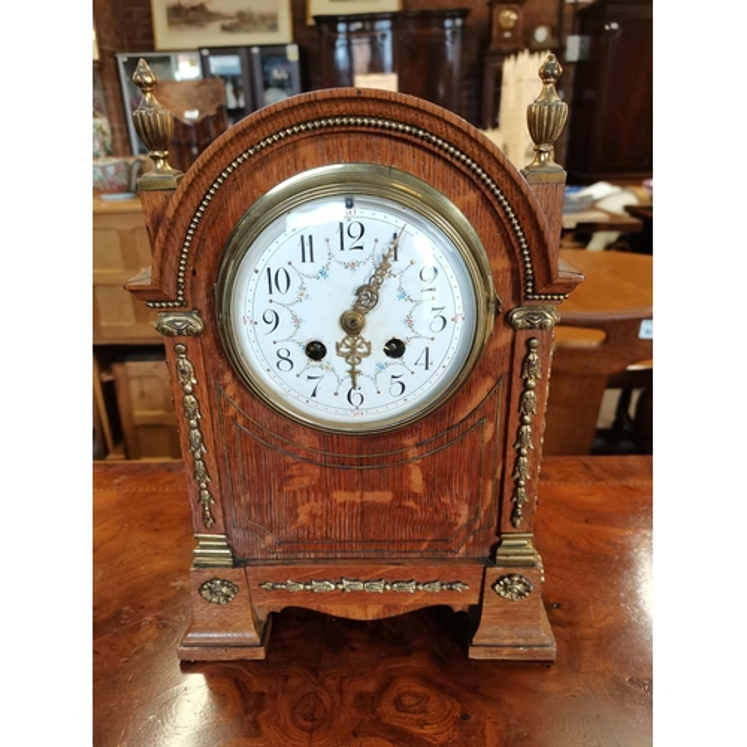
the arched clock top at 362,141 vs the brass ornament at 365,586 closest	the arched clock top
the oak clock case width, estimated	25.1 cm
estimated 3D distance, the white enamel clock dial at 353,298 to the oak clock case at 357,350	3.6 cm
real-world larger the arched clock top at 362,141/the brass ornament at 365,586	the arched clock top
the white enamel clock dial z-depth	62.1 cm
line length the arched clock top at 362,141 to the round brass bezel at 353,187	2.9 cm
